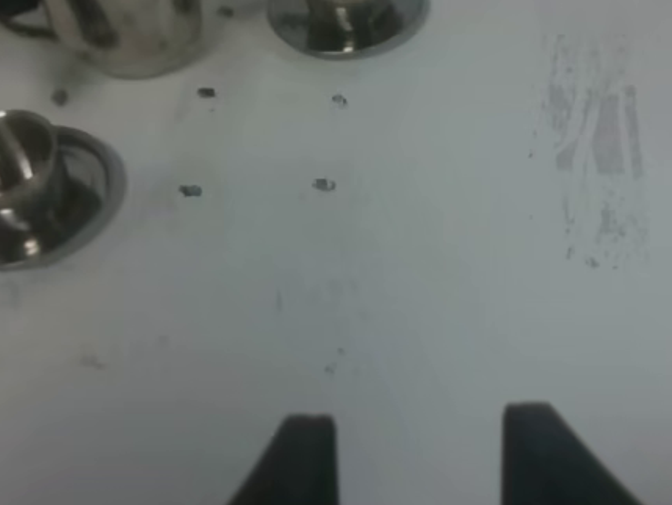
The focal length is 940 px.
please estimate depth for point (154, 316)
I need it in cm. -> I'd estimate 45.0 centimeters.
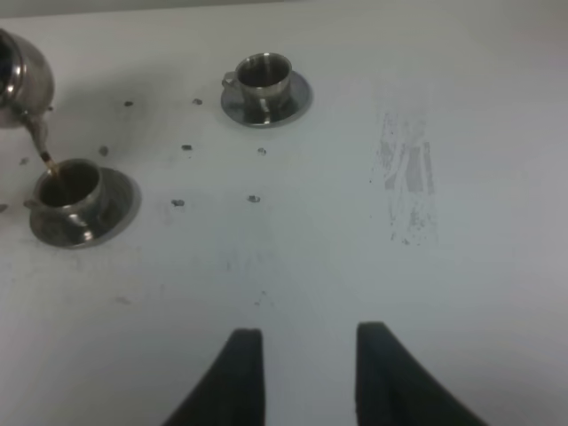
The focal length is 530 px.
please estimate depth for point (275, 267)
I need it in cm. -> I'd estimate 43.8 centimeters.
